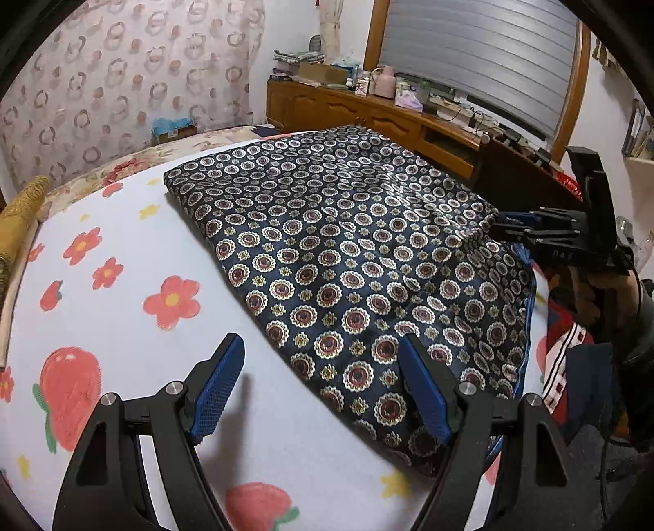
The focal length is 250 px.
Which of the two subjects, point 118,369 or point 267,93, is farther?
point 267,93

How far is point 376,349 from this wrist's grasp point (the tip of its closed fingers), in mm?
31

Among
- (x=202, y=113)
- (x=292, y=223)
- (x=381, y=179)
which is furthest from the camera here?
(x=202, y=113)

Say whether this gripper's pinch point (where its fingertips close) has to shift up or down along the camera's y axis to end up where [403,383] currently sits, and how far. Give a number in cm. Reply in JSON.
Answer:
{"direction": "down", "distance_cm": 2.1}

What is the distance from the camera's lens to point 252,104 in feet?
5.62

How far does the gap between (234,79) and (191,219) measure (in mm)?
1996

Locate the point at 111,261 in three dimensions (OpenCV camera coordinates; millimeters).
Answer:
(-182, -12, 163)

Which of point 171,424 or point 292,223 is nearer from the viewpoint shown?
point 171,424

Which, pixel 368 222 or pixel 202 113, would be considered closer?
pixel 368 222

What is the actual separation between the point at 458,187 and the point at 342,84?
5.429ft

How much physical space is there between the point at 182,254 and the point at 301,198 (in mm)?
114

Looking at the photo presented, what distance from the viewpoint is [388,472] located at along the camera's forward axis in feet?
0.32

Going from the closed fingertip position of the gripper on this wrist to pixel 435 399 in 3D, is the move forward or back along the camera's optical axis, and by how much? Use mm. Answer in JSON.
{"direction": "back", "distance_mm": 60}

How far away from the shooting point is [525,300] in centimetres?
16.6

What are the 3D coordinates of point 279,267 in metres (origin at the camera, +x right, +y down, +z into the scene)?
(-0.027, -0.005, 0.166)

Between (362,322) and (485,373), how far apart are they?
0.09 metres

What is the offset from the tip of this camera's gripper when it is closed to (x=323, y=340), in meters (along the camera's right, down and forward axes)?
(0.002, 0.001, 0.006)

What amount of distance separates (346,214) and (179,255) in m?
0.14

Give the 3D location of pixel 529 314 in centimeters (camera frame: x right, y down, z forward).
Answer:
(17.4, 3.3, 15.6)

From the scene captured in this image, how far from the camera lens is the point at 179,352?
12.9 centimetres

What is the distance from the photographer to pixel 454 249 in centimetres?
18.2

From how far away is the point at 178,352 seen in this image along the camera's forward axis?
129mm

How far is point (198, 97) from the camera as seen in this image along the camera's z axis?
137.5cm

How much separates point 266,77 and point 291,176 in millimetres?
2100

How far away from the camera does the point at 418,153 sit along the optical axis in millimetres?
1137

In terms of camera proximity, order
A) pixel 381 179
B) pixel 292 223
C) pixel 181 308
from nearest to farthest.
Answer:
pixel 181 308
pixel 292 223
pixel 381 179

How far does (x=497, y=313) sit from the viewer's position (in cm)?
14.8
